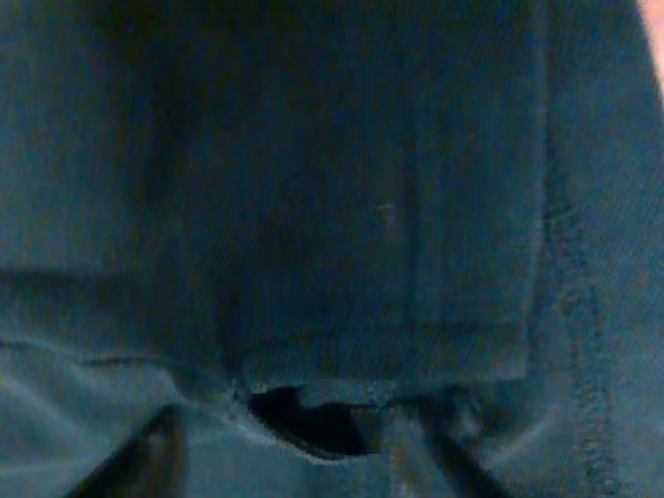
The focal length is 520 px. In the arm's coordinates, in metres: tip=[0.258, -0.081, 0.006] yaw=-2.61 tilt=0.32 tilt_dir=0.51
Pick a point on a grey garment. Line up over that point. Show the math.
Grey garment: pixel (196, 195)
Spot straight below the gripper: (300, 418)
Offset right in the picture ≈ -0.025 m
Offset up in the picture ≈ 0.041 m
Picture right, in the arm's axes = (cos(yaw), sin(yaw)) = (cos(-2.61), sin(-2.61)) = (-0.862, -0.507)
Picture up, in the arm's axes = (-sin(yaw), cos(yaw)) = (0.507, -0.862)
Move = offset right × picture right + offset up × picture up = -0.025 × (-0.862, -0.507) + 0.041 × (0.507, -0.862) = (0.042, -0.023) m
Target = tip + move = (0.258, -0.081) + (0.042, -0.023) = (0.300, -0.104) m
Distance to move = √(0.042² + (-0.023)²) = 0.048 m
Lined up already (within 0.02 m)? 0.048 ≥ 0.02, so no
